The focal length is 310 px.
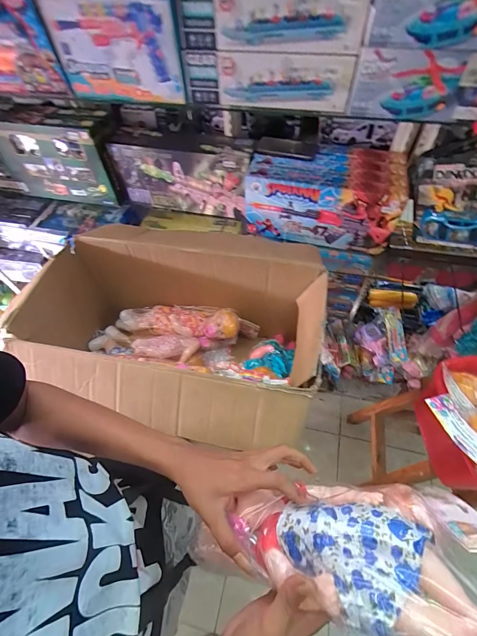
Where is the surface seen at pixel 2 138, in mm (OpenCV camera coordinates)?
(-736, -560, 953)

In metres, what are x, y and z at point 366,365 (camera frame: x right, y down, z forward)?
(0.582, 0.218, 1.393)

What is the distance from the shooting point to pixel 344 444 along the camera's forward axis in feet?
4.576

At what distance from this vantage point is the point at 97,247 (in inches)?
30.69

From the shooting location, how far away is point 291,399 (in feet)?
1.771

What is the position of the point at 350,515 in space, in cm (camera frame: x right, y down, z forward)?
(12.0, 21.2, 32.8)

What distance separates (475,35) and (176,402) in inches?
28.52

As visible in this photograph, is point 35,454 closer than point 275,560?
Yes

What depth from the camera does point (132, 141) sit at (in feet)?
2.953

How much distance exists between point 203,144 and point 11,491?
0.891 m

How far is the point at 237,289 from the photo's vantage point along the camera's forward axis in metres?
0.814

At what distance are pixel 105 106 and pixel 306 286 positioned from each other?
806mm

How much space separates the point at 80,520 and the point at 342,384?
136.3 cm

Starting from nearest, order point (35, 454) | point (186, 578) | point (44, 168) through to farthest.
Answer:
point (35, 454)
point (186, 578)
point (44, 168)

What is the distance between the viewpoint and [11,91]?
0.681 metres

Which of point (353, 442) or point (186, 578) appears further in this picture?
point (353, 442)

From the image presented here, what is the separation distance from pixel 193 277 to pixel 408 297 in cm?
122.8

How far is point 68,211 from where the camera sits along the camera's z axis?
113.3cm

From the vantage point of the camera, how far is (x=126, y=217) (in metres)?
1.128

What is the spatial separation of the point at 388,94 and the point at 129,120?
810mm

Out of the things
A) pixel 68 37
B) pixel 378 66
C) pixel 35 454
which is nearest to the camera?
pixel 35 454

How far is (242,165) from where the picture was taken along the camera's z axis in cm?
84.5

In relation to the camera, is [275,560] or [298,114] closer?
[275,560]
